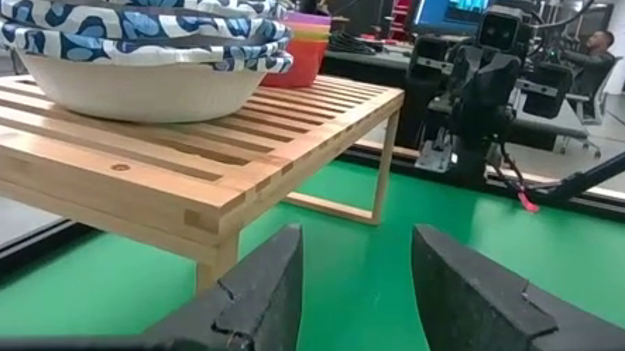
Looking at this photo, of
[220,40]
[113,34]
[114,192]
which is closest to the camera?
[114,192]

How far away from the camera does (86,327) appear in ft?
1.150

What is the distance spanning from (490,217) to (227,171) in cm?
51.2

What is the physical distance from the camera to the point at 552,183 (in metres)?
0.724

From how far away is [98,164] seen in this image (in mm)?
197

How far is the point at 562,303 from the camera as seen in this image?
6.8cm

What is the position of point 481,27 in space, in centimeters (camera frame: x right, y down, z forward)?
(20.8, -18.2, 55.4)

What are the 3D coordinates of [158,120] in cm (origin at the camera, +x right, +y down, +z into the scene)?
(-8.5, -3.1, 25.3)

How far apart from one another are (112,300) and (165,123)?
0.198m

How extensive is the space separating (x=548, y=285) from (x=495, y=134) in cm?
28.4

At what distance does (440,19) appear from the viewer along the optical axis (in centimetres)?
107.6

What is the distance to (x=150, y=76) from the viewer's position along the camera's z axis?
220mm

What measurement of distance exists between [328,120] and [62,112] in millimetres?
170

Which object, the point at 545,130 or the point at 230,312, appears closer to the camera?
the point at 230,312

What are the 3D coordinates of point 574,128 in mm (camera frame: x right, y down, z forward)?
(608, -108, 1045)

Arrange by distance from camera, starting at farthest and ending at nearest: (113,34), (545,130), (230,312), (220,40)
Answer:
(545,130) > (220,40) > (113,34) > (230,312)

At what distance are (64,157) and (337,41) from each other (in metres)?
1.144

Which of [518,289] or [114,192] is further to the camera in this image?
[114,192]

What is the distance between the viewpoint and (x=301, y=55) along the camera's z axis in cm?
42.3

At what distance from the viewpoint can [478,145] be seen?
0.720m

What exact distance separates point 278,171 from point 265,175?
0.011 meters

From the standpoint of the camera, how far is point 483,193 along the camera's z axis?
721 millimetres

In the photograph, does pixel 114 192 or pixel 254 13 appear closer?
pixel 114 192
